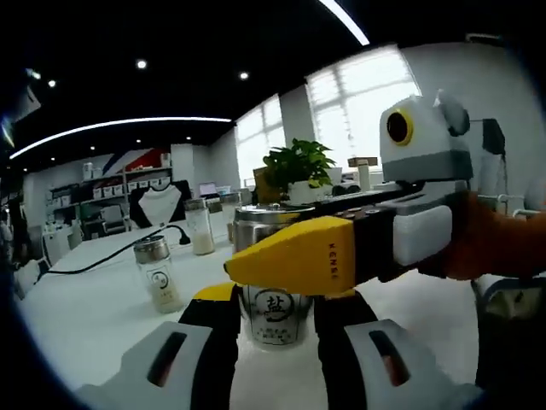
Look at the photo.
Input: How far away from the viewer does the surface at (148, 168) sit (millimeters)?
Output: 3792 mm
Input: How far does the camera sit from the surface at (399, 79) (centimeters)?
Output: 147 cm
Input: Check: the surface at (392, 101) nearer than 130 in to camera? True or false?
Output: True
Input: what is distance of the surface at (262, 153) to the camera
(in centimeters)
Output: 365 cm
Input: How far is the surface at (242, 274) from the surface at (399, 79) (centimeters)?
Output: 265 cm
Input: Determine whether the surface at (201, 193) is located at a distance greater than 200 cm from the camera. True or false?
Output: True
